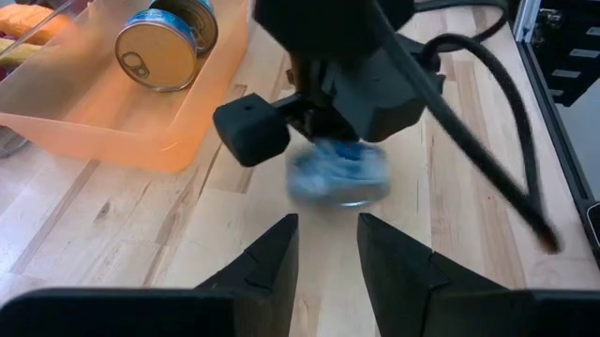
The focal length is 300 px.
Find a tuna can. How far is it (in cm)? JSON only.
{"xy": [155, 47], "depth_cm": 33.6}
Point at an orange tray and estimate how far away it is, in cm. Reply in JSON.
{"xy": [76, 107], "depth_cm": 36.0}
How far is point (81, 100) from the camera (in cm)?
36.6
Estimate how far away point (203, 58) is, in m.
0.41
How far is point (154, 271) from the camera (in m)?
0.25
